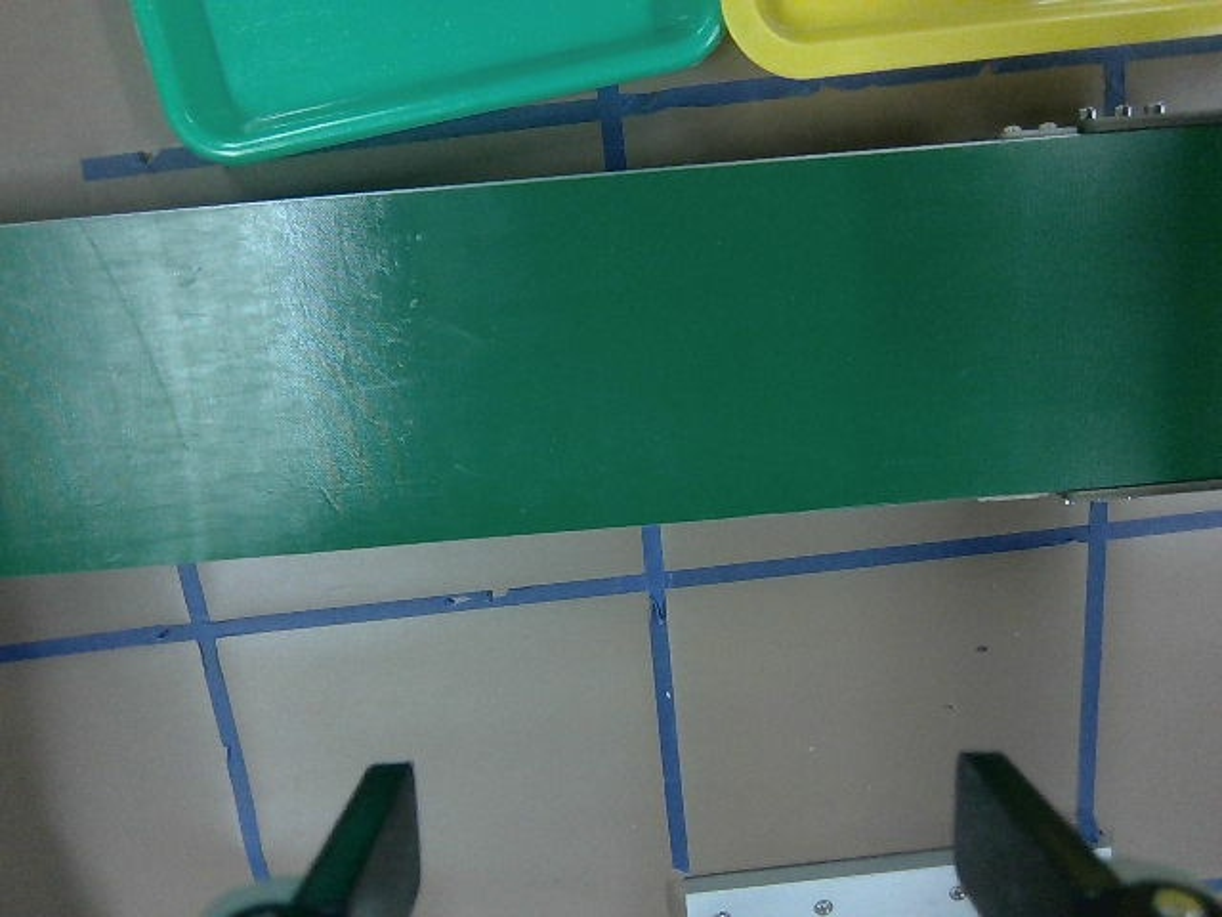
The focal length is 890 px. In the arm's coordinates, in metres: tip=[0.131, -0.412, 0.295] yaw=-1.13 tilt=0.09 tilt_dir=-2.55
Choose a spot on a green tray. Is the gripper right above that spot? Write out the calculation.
Green tray: pixel (260, 77)
Going straight down, the gripper lands at: (636, 486)
Offset right in the picture ≈ -0.167 m
Offset up in the picture ≈ 0.181 m
Picture right, in the arm's axes = (cos(yaw), sin(yaw)) = (cos(-1.13), sin(-1.13)) = (0.427, -0.904)
Picture up, in the arm's axes = (-sin(yaw), cos(yaw)) = (0.904, 0.427)
Move = offset right × picture right + offset up × picture up = -0.167 × (0.427, -0.904) + 0.181 × (0.904, 0.427) = (0.092, 0.228) m
Goal = tip + move = (0.131, -0.412) + (0.092, 0.228) = (0.223, -0.184) m
Distance to move = √(0.092² + 0.228²) = 0.246 m
Lined up (within 0.02 m)? 0.246 ≥ 0.02, so no
